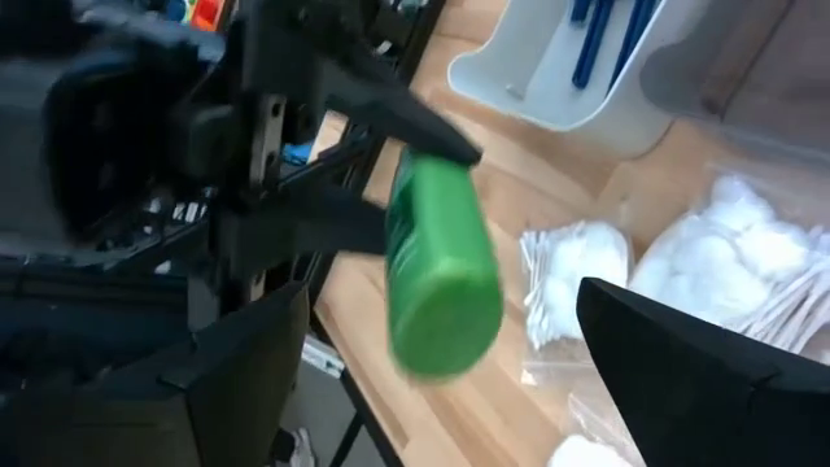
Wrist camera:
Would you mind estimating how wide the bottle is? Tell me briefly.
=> Around 2.8 centimetres, I'd say.
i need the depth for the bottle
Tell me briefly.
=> Estimated at 8.7 centimetres.
